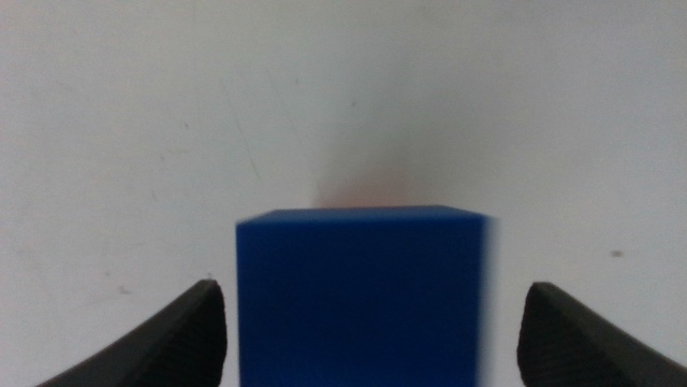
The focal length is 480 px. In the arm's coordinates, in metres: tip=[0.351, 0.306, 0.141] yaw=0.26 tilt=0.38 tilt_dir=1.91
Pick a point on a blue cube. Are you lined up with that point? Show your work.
Blue cube: at (363, 296)
Where the gripper would land: (369, 301)
Error right in the picture ≈ -0.002 m
Error up in the picture ≈ 0.001 m
Picture right, in the arm's axes = (cos(yaw), sin(yaw)) = (cos(0.26), sin(0.26)) = (0.966, 0.257)
Picture up, in the arm's axes = (-sin(yaw), cos(yaw)) = (-0.257, 0.966)
Move = error right · picture right + error up · picture up = -0.002 · (0.966, 0.257) + 0.001 · (-0.257, 0.966) = (-0.002, 0.000) m
Target = tip + move = (0.351, 0.306) + (-0.002, 0.000) = (0.349, 0.306) m
Distance to move = √((-0.002)² + 0.000²) = 0.002 m
Lined up (within 0.02 m)? 0.002 < 0.02, so yes
